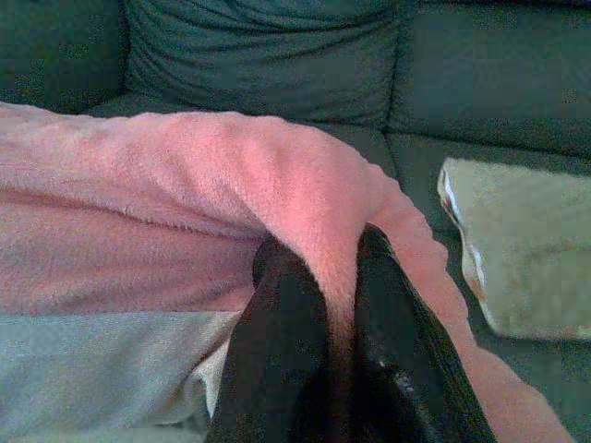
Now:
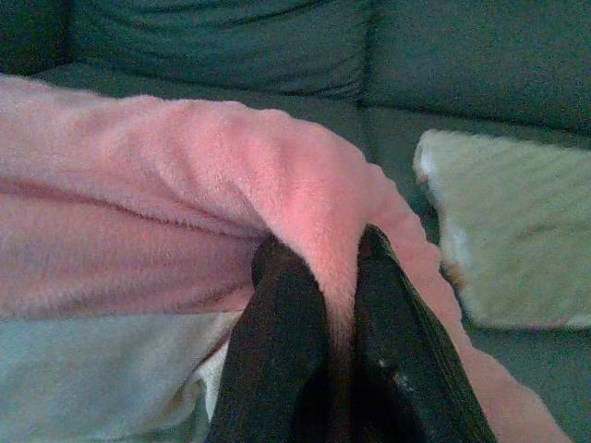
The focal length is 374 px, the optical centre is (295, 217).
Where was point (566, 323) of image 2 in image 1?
[577, 333]
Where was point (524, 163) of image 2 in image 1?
[540, 189]
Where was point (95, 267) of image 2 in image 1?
moved
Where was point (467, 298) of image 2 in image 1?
[486, 310]
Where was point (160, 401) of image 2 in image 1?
moved
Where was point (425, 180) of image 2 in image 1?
[448, 203]
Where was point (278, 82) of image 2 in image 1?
[310, 111]
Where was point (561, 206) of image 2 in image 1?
[574, 229]
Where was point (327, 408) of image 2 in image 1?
on the gripper
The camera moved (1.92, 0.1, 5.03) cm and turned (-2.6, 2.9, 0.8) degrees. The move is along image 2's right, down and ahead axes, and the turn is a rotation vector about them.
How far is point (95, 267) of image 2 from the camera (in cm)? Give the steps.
In image 1: it moved, so can't triangulate
Estimated depth ~ 8.4 cm
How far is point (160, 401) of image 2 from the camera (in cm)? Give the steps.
In image 1: it moved, so can't triangulate
Estimated depth ~ 8.5 cm
